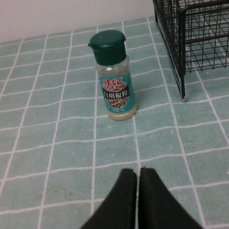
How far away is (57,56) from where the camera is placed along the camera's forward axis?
1.618ft

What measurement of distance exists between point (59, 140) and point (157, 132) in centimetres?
11.4

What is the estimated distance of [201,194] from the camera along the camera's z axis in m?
0.254

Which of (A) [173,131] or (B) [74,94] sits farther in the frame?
(B) [74,94]

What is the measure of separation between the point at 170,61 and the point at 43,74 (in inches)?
7.80

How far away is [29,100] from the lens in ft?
1.337

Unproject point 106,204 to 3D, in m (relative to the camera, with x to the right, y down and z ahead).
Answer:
(-0.002, 0.027, 0.086)

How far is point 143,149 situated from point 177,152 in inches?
1.45

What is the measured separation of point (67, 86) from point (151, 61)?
0.132 metres

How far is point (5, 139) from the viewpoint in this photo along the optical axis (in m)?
0.354

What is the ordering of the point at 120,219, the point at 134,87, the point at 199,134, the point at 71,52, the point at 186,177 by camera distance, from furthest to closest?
the point at 71,52
the point at 134,87
the point at 199,134
the point at 186,177
the point at 120,219

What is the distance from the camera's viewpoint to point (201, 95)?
1.173 ft

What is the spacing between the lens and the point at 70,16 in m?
0.542

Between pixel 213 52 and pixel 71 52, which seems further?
pixel 71 52

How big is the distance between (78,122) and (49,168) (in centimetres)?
7.2

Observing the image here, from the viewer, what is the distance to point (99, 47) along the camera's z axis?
28.5 cm

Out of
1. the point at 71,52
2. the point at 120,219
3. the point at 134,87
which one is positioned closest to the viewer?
the point at 120,219

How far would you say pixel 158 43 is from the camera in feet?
1.559

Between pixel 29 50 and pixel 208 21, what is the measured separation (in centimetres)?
32.2

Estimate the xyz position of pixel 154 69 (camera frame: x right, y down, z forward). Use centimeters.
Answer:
(6.0, -6.7, 41.9)

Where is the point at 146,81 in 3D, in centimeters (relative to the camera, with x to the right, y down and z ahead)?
(4.4, -4.7, 39.9)

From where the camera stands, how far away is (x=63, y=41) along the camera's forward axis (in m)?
0.531

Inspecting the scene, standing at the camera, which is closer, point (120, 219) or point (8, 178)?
point (120, 219)
